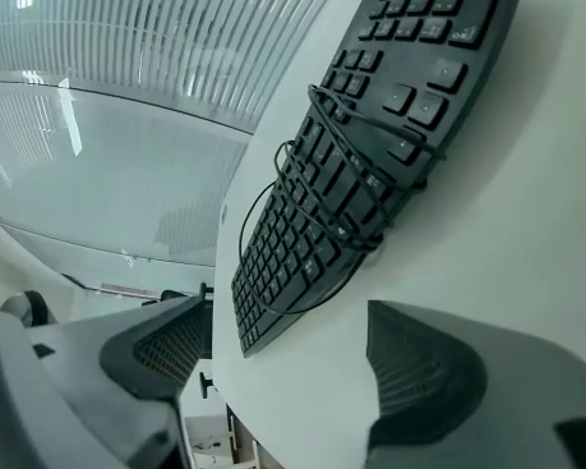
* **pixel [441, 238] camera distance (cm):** 9
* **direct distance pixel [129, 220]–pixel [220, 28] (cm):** 85
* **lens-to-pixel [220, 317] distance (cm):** 48
